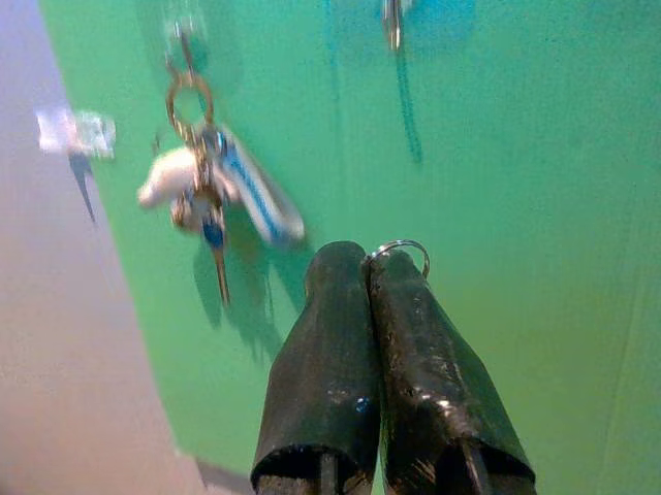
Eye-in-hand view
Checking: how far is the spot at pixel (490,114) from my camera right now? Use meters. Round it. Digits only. 0.16
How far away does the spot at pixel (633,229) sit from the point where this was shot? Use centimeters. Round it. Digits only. 16
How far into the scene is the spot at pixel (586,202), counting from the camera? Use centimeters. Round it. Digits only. 16
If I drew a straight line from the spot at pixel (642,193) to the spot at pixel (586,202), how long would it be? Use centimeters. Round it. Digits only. 2
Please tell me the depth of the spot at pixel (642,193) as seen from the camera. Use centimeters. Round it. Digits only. 15
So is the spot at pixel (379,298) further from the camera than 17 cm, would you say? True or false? False
